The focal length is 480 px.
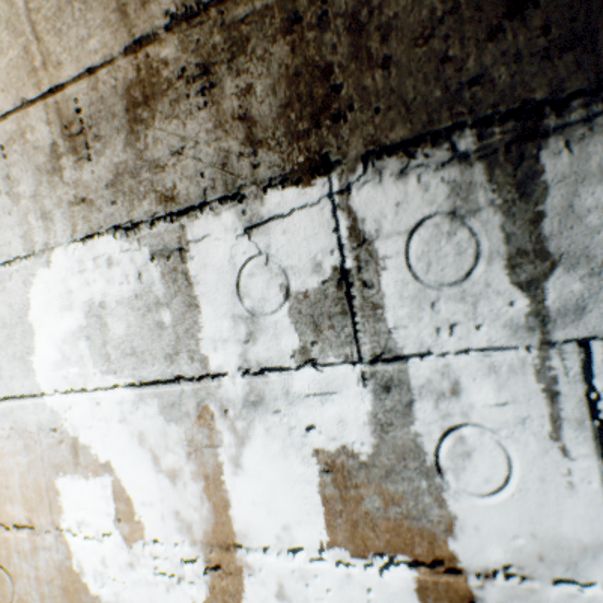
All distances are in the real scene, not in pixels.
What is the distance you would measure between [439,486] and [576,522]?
0.63 feet

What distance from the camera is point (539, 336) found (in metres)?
0.67

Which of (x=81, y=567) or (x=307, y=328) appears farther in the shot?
(x=81, y=567)

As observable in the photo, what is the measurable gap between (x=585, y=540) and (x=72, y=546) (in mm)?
1103

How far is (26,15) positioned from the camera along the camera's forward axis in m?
1.06

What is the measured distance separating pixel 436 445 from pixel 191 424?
491mm

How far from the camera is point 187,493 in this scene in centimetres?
100

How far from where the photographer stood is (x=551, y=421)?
0.67 metres

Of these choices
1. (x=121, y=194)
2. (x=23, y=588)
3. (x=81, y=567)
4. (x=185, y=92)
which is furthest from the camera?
(x=23, y=588)

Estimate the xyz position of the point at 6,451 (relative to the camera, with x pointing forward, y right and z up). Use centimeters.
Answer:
(127, -76, -39)

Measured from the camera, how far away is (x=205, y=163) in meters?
0.92

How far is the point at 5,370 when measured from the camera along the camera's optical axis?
125cm

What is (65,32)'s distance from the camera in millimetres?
1023

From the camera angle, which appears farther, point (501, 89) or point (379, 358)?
point (379, 358)

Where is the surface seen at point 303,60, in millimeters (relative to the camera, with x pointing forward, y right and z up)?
(808, 4, 405)

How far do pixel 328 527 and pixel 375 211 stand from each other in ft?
1.82

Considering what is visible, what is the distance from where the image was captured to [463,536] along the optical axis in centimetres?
74

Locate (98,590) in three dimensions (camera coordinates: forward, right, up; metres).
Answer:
(1.14, -0.47, -0.67)

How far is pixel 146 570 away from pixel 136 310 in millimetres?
569

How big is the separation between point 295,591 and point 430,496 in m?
0.34

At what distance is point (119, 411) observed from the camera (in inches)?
42.2

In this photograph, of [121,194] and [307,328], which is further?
[121,194]

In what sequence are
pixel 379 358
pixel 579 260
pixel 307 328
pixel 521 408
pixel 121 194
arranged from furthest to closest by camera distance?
pixel 121 194, pixel 307 328, pixel 379 358, pixel 521 408, pixel 579 260
